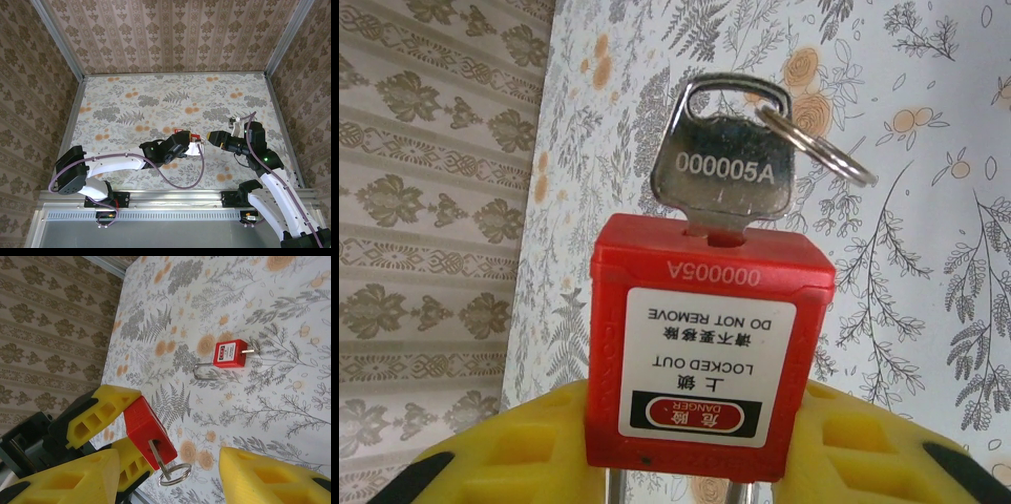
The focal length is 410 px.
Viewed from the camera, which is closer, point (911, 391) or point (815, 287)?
point (815, 287)

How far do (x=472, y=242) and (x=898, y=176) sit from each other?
55.6 centimetres

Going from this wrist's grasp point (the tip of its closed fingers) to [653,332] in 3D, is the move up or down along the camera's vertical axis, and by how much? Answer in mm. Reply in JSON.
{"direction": "up", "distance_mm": 22}

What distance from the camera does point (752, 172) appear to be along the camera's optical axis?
2.57 inches

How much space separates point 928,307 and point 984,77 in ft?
0.387

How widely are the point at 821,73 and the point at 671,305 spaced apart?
260 millimetres

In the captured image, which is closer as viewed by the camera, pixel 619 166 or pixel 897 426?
pixel 897 426

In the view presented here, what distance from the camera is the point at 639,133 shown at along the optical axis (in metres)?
0.414

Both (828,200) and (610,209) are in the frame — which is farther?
(610,209)

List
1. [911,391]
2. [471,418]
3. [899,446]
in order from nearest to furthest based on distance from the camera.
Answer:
[899,446] → [911,391] → [471,418]

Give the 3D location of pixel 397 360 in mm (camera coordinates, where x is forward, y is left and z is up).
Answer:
(524, 364, -140)

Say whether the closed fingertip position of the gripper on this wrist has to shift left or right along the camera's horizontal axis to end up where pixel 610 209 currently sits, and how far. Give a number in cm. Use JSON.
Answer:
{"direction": "left", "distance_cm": 7.4}

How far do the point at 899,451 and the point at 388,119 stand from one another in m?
0.646

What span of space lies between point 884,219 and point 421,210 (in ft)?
1.842

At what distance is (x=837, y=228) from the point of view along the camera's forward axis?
247 mm

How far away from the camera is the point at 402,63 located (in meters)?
0.533

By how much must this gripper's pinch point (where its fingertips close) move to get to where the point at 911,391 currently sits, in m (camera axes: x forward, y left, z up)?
(0.111, -0.116, -0.036)

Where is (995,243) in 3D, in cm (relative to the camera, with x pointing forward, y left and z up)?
(18.9, -14.8, 0.4)

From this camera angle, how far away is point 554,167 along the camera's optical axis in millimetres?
549

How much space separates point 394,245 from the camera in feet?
1.718

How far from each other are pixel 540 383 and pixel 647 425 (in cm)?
46.4

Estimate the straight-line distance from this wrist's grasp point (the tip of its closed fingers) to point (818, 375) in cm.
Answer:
17.4

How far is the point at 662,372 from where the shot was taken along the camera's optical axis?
69 millimetres

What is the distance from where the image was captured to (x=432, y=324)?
55.1 cm

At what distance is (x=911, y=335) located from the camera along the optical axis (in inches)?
8.23

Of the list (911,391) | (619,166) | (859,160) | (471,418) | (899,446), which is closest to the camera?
(899,446)

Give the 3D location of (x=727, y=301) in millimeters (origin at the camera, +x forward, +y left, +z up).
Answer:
(64, -8, -8)
